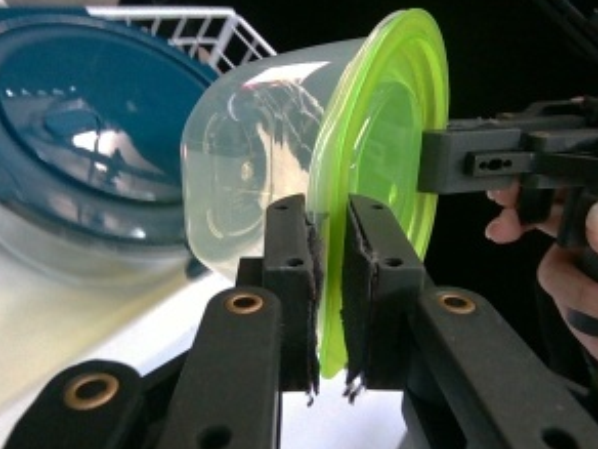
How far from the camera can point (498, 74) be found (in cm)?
102.6

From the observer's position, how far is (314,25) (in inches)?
47.39

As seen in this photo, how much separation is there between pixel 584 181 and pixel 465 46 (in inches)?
39.56

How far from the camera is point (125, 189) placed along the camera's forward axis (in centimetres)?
18.8

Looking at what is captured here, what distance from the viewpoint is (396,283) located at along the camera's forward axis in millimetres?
76

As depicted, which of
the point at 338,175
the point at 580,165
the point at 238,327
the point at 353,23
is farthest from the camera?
the point at 353,23

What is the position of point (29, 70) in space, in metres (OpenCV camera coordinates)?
(-0.124, -0.071, 0.198)

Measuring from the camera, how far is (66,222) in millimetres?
166

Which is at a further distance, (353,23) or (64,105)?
(353,23)

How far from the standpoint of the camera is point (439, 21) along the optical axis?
1.053m

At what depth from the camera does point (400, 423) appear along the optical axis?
533mm

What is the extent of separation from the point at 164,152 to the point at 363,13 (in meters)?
1.074

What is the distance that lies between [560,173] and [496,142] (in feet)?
0.082

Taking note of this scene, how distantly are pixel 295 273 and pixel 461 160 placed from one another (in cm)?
12.0

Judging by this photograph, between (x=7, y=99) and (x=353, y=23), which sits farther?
(x=353, y=23)

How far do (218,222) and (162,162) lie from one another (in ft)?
0.238

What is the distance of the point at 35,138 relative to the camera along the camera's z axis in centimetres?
17.8

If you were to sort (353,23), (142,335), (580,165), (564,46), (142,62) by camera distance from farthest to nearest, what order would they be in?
(353,23)
(564,46)
(142,335)
(142,62)
(580,165)

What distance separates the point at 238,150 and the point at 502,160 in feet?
0.333

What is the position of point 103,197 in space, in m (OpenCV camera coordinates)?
(-0.081, -0.011, 0.180)

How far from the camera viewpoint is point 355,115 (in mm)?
104

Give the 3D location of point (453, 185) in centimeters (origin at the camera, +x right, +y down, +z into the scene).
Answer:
(6.1, -1.5, 17.7)
